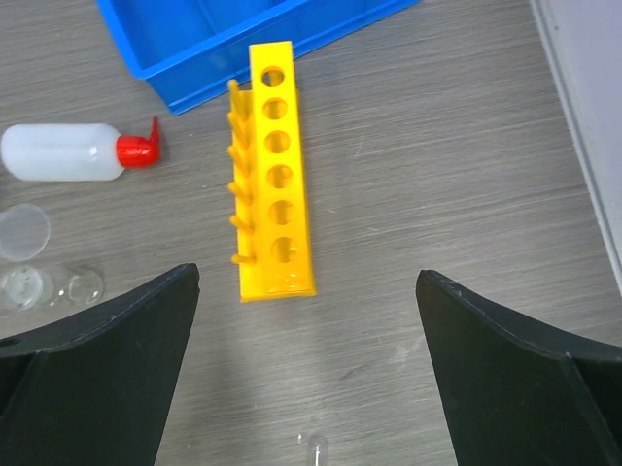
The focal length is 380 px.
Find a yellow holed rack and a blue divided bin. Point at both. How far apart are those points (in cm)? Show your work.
Yellow holed rack: at (270, 218), depth ≈ 32.0 cm
Blue divided bin: at (195, 28), depth ≈ 45.2 cm
Gap across the image ≈ 25.6 cm
Depth gap = 45.2 - 32.0 = 13.2 cm
Distance = √(gap across the image² + depth gap²) = √(25.6² + 13.2²) = 28.8 cm
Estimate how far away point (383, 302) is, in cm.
39.6
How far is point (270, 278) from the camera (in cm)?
31.0
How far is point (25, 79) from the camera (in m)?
0.450
